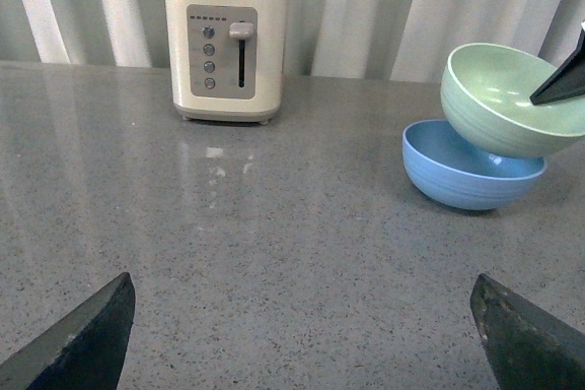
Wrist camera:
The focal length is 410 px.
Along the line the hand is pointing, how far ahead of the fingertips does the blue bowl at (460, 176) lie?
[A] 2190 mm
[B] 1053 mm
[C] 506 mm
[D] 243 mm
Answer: D
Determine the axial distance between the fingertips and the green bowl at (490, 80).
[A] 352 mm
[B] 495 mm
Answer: A
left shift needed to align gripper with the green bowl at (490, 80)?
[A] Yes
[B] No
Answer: B
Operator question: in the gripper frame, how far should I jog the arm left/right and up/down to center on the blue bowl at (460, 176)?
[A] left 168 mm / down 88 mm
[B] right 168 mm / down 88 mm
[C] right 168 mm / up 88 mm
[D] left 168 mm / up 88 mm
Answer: B
